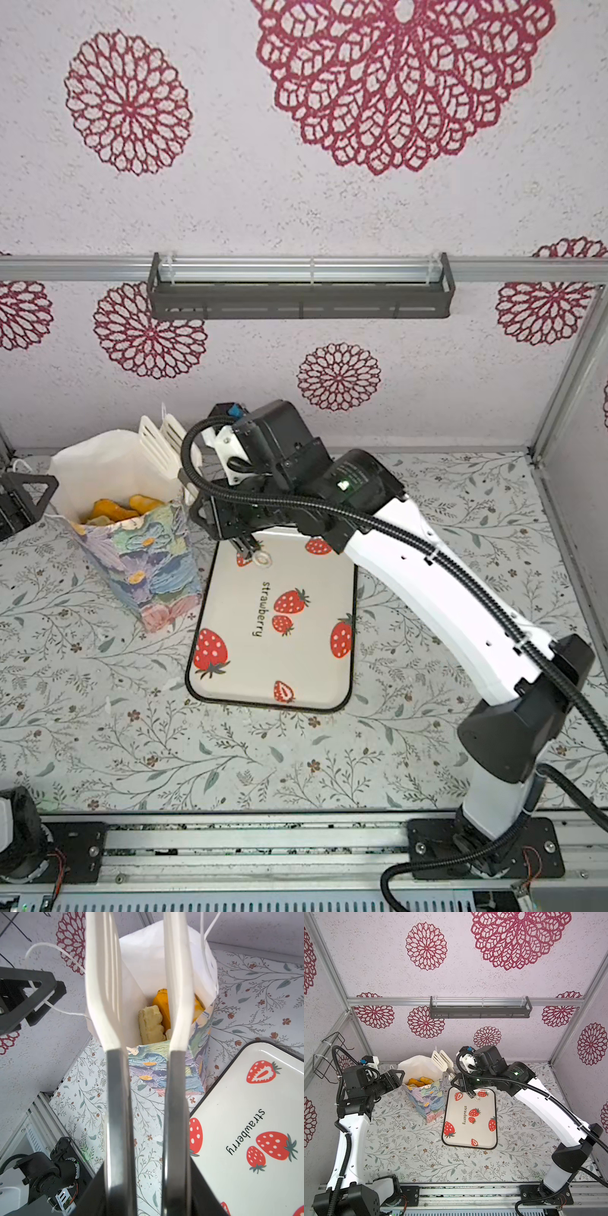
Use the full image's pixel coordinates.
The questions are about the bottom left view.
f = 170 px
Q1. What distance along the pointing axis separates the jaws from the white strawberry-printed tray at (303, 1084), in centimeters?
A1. 21.7 centimeters

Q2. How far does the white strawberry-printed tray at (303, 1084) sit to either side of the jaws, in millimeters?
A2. right by 309 millimeters

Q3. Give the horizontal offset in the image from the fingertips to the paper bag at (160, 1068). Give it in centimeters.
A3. right by 2.1 centimeters

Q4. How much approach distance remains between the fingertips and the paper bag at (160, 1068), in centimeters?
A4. 16.7 centimeters

